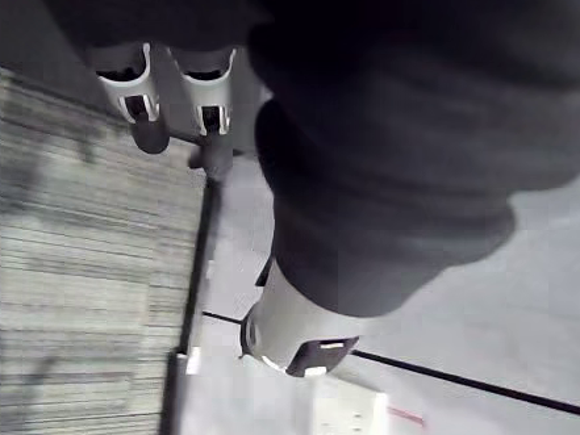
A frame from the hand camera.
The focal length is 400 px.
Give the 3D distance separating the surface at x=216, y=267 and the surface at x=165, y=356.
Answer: Approx. 0.165 m.
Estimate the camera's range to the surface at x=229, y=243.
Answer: Approx. 0.649 m.
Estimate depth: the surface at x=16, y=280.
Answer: Approx. 0.508 m.
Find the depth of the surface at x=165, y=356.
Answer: Approx. 0.632 m.
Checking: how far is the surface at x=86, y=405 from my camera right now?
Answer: Approx. 0.556 m.
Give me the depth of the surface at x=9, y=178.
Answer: Approx. 0.511 m.
